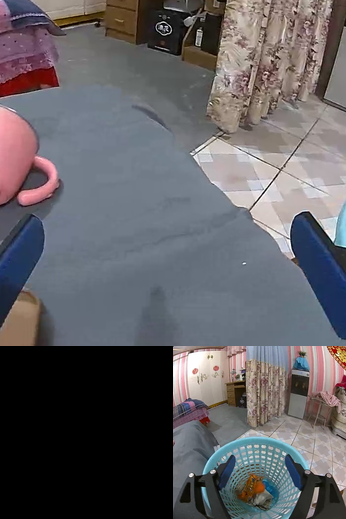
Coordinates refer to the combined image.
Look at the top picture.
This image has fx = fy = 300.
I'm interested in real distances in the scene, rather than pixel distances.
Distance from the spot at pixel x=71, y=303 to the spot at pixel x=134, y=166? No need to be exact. 15 cm.
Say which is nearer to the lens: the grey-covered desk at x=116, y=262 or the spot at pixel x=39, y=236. The spot at pixel x=39, y=236.
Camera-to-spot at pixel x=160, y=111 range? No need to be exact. 140 cm.
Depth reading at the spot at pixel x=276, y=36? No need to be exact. 104 cm.
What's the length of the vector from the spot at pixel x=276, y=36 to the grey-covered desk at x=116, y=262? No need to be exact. 110 cm.
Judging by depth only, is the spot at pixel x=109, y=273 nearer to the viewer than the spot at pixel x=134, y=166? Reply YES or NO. YES.
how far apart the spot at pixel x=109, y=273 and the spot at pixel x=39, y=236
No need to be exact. 12 cm.
